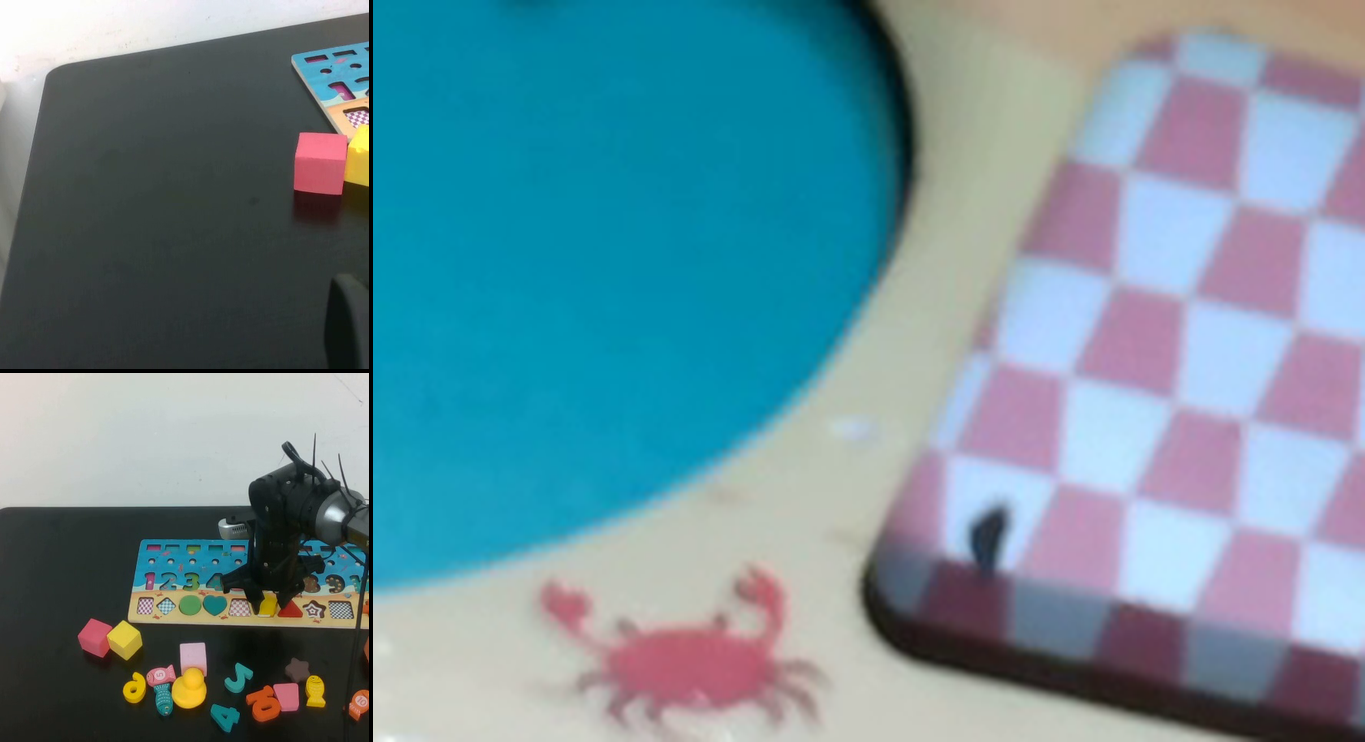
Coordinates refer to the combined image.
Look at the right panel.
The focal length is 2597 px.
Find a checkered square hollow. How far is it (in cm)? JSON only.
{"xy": [1263, 403], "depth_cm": 10.2}
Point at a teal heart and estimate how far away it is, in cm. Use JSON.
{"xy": [443, 179], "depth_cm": 8.9}
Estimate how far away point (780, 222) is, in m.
0.090
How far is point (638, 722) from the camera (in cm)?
10.2
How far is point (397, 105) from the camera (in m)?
0.088
